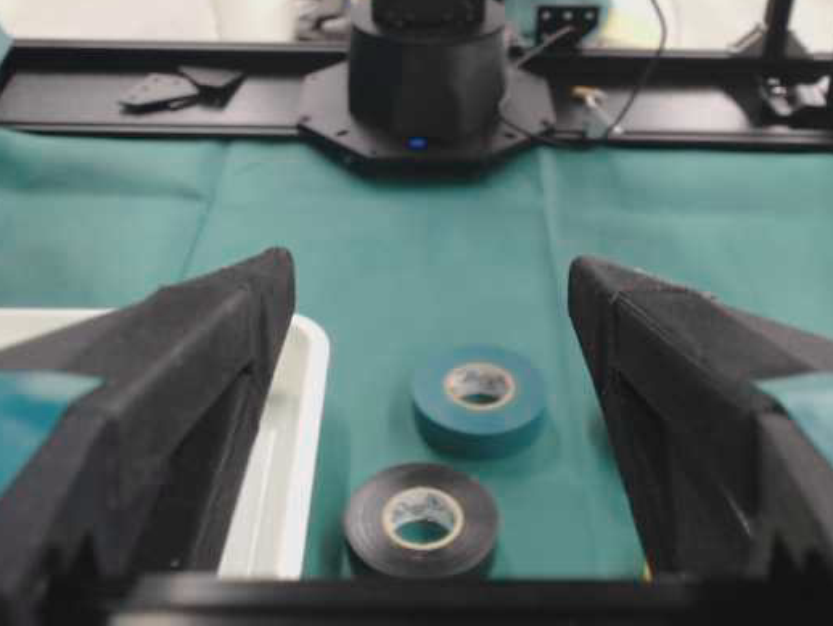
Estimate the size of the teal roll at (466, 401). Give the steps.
Physical size ≈ 7.1 cm
Opposite edges: (412, 401), (545, 401)
Size in the image = 545 − 412 = 133 px
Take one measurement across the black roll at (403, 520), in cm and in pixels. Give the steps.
Physical size ≈ 7.2 cm
Opposite edges: (343, 520), (499, 520)
Size in the image = 499 − 343 = 156 px
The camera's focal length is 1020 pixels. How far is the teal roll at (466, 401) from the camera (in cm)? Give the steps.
Distance = focal length × physical size / size in the image = 1020 × 7.1 / 133 = 54.5 cm
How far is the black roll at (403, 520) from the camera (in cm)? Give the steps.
Distance = focal length × physical size / size in the image = 1020 × 7.2 / 156 = 47.1 cm
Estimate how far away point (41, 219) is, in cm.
72.8
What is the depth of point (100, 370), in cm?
10.5
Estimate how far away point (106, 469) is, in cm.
9.1
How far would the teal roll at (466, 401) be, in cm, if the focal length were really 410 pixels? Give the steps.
Distance = focal length × physical size / size in the image = 410 × 7.1 / 133 = 21.9 cm
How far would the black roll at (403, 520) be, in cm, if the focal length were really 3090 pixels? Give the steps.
Distance = focal length × physical size / size in the image = 3090 × 7.2 / 156 = 142.6 cm
